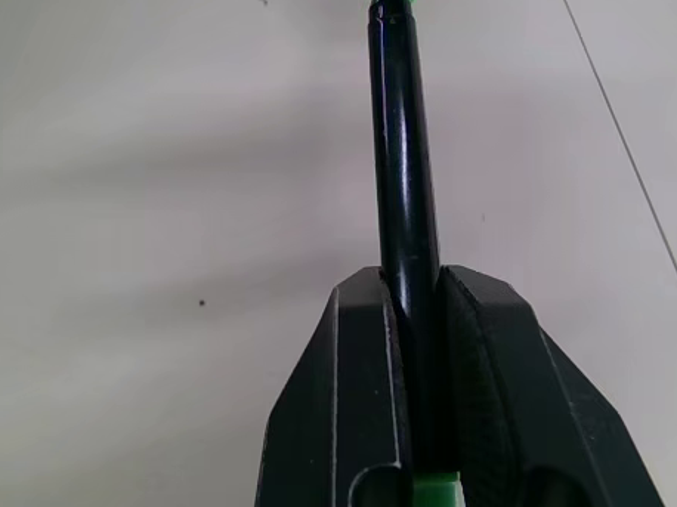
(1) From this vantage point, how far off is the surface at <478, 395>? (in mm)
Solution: 70 mm
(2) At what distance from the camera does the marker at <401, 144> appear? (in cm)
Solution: 9.8 cm
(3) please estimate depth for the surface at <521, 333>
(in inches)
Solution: 2.8 in
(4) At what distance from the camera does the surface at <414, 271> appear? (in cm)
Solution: 9.1 cm
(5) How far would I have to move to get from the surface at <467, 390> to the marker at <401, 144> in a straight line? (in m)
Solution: 0.043 m
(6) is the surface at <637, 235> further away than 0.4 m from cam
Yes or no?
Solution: no
